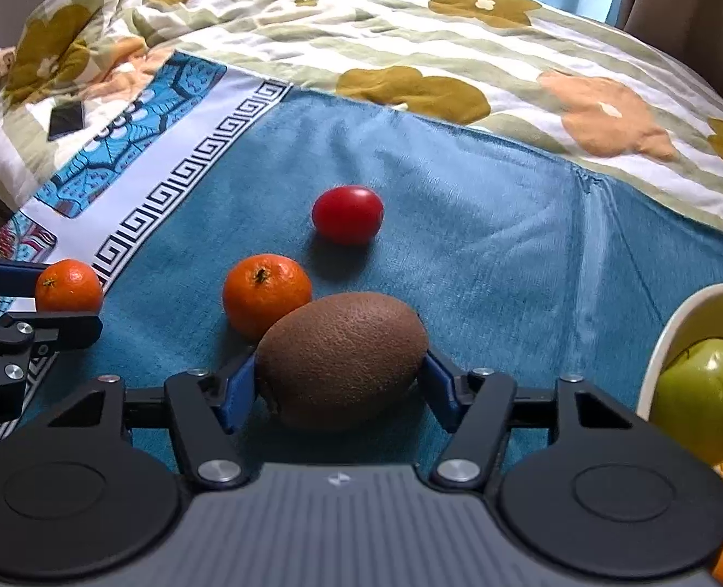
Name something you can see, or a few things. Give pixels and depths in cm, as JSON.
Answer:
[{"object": "kiwi", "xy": [342, 358], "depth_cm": 12.8}]

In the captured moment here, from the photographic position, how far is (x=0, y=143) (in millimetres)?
539

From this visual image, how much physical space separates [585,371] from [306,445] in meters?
0.129

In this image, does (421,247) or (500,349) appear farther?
(421,247)

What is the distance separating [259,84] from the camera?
28.6cm

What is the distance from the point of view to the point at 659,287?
0.191m

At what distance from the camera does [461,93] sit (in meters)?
0.581

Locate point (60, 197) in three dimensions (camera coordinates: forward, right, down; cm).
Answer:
(22.4, -21.2, -6.4)

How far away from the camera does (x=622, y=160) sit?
0.533 m

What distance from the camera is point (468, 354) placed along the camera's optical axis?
6.90 inches

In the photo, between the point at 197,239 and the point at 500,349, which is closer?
the point at 500,349

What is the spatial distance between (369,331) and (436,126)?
0.186 meters

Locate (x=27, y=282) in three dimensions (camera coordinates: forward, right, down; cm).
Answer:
(14.7, -15.9, -0.1)

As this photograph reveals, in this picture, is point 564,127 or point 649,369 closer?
point 649,369

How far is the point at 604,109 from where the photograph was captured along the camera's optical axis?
580 millimetres

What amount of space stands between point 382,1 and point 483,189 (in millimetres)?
866

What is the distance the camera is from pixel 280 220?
215mm

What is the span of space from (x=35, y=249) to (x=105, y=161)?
8.4 centimetres
